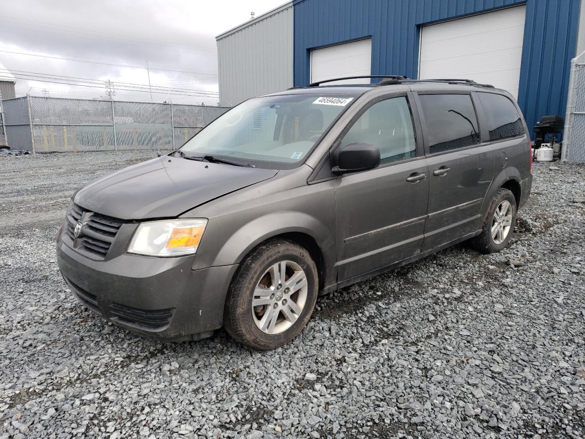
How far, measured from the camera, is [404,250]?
366cm

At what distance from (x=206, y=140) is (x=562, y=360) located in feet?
10.4

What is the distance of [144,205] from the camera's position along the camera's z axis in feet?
8.50

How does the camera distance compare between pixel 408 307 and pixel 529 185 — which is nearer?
pixel 408 307

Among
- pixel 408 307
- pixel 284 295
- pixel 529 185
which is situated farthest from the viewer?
pixel 529 185

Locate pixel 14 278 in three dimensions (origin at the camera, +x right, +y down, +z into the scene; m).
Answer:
(-2.65, 0.56, 4.15)

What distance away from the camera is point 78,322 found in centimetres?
327

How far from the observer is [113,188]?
115 inches

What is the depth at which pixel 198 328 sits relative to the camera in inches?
101

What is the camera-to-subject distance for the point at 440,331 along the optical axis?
10.4ft

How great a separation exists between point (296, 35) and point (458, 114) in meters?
17.4

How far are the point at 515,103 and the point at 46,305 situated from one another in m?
5.22

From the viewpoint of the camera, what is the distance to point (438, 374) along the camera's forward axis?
2.64 metres

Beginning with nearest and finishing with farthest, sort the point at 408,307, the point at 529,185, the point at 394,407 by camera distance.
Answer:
the point at 394,407, the point at 408,307, the point at 529,185

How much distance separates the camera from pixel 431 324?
3279mm

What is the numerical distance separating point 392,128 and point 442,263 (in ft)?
5.73

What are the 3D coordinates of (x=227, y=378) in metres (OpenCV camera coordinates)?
(-0.39, 0.96, 2.61)

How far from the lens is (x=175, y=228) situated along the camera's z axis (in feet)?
8.13

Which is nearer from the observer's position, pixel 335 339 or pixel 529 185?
pixel 335 339

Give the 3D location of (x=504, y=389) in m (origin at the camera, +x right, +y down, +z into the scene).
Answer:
(1.21, 0.97, 2.48)

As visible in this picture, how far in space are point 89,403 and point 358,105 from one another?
2.65 m

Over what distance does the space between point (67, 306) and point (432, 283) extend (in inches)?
125

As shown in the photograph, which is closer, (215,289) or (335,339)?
(215,289)
